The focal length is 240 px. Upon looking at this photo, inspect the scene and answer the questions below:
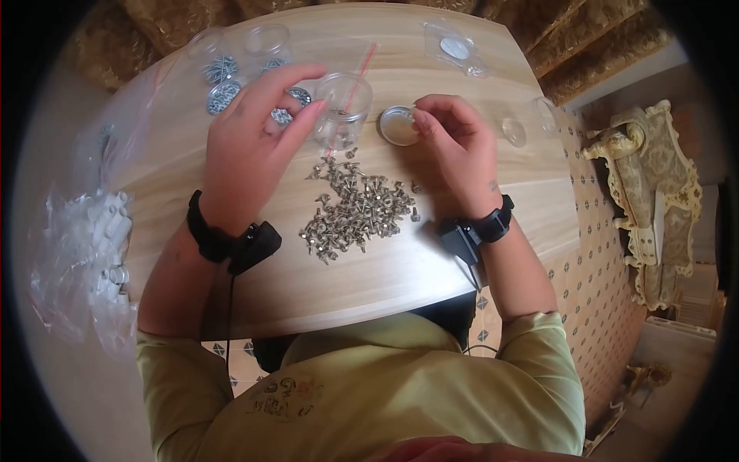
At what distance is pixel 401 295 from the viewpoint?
0.327 meters

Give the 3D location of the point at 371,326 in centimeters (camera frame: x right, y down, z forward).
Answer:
(0.0, 14.1, 35.7)

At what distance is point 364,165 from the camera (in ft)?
1.032

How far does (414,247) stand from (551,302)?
24.9 cm

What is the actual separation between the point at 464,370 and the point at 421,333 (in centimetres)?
12.2

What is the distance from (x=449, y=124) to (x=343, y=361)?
329 millimetres

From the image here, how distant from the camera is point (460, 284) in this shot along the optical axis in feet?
1.109

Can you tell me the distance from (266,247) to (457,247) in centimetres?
22.8

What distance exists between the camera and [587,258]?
4.025 ft

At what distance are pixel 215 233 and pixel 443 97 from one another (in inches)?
10.38

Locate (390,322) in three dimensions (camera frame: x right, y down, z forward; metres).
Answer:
(0.030, 0.138, 0.363)

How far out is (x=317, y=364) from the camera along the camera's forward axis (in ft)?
0.875

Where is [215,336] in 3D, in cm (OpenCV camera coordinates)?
(-23.0, 14.6, 27.0)

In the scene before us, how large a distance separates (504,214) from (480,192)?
0.154 feet

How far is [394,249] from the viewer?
1.052 ft

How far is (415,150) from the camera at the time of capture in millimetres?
326

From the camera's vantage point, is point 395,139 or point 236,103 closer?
point 236,103

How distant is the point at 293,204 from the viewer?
30.4 centimetres

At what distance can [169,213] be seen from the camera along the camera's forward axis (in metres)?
0.274
